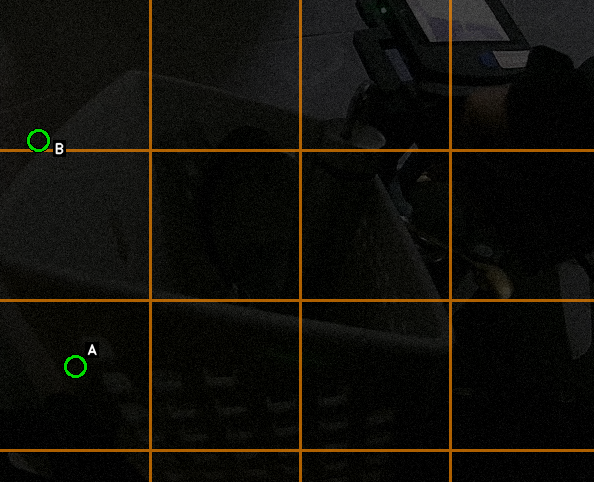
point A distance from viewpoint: 3.0 in
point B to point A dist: 12.6 in
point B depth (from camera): 12.8 in
